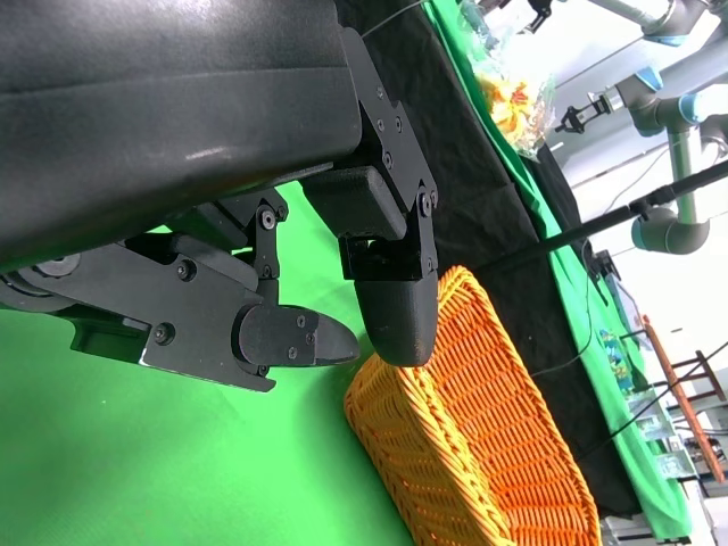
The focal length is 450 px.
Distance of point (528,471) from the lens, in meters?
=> 0.43 meters
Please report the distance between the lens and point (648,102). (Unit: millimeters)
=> 1137 millimeters
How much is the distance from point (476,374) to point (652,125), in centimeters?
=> 109 centimeters
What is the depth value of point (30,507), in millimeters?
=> 164 millimeters
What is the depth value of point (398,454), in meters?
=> 0.30 meters
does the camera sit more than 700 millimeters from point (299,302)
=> no
